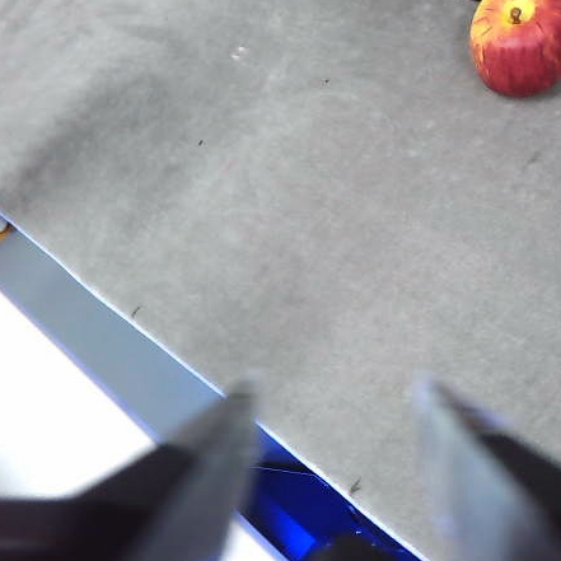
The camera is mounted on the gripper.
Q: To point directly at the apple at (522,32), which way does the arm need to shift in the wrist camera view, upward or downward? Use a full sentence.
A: In the wrist camera image, pointing straight at the apple at (522,32) requires the gripper to move up.
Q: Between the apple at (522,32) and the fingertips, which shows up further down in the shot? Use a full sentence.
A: In the shot, the fingertips appear further down.
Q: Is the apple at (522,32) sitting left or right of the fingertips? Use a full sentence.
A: In this image, the apple at (522,32) sits on the gripper's right.
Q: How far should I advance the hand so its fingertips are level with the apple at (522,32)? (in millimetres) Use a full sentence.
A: Counting only the direction the gripper points, the apple at (522,32) is ahead of the jaw tips by 286 millimeters.
